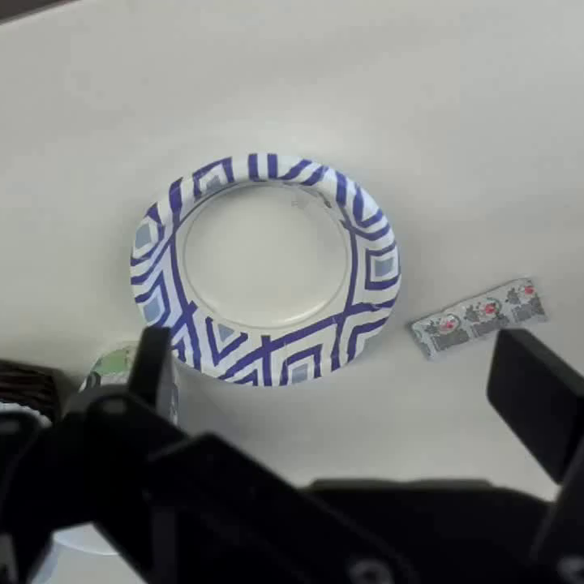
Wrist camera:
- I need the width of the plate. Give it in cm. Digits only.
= 14.7
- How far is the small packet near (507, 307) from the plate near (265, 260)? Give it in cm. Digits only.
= 14.9
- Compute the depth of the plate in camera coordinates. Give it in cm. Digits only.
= 36.0
